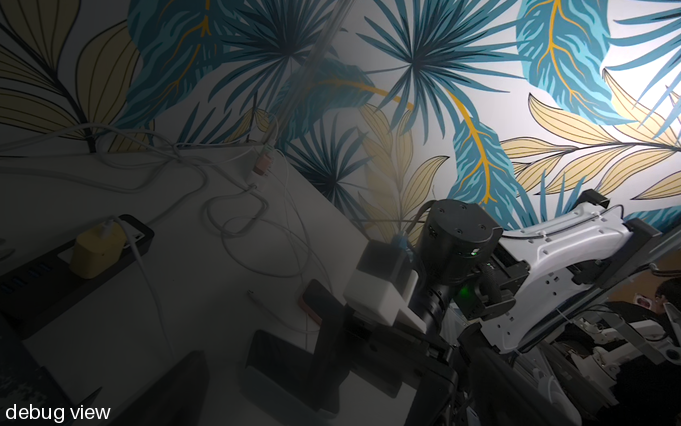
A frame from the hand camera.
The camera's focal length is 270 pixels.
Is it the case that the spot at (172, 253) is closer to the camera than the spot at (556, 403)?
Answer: Yep.
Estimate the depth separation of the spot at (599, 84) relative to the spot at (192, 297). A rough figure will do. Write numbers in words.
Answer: Two hundred seventy-three millimetres.
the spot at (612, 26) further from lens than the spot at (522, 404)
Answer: Yep.
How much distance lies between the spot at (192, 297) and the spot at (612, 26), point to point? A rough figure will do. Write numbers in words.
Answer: One thousand six millimetres.
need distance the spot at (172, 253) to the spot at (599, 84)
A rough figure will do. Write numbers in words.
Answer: Nine hundred seventy-eight millimetres.
